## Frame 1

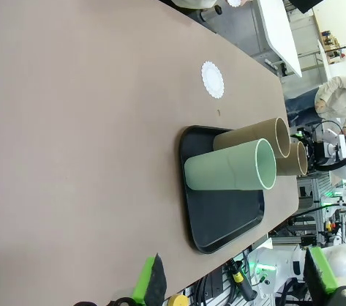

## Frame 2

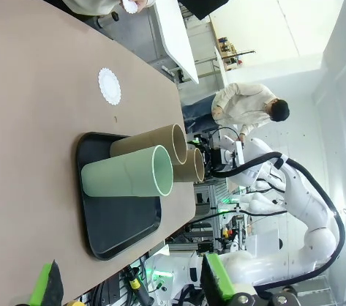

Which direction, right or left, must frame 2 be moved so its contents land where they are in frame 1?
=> right
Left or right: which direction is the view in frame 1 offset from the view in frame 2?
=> left
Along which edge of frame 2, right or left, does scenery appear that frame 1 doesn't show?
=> right
